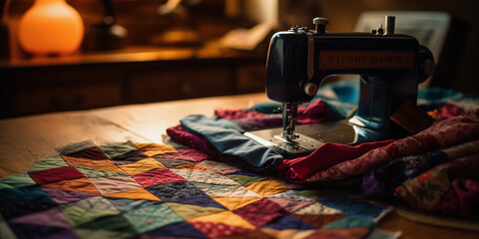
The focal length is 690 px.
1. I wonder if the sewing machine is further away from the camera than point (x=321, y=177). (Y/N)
Y
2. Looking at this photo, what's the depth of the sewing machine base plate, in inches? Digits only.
49.7
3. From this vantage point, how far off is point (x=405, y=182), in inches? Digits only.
39.9
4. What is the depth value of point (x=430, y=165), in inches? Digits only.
40.7
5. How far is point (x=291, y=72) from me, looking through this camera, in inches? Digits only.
47.6
